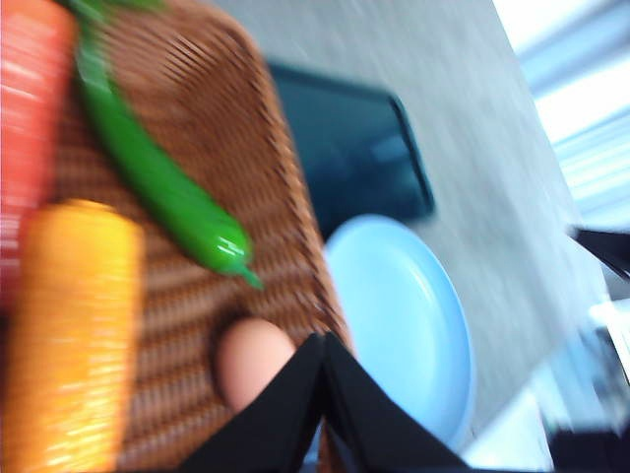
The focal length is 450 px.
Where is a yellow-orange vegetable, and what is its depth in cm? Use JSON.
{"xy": [73, 322], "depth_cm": 17.7}
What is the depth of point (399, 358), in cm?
39.3
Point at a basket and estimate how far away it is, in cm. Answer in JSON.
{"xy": [191, 73], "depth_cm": 30.1}
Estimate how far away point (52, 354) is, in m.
0.171
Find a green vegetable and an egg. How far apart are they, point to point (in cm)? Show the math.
Green vegetable: pixel (200, 226), depth ≈ 24.8 cm
Egg: pixel (254, 349), depth ≈ 24.7 cm
Difference in the image plane ≈ 7.4 cm
Depth difference = 24.8 - 24.7 = 0.1 cm
Straight-line distance = sqrt(difference in the image plane^2 + depth difference^2) = sqrt(7.4^2 + 0.1^2) = 7.4 cm
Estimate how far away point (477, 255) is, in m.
0.561
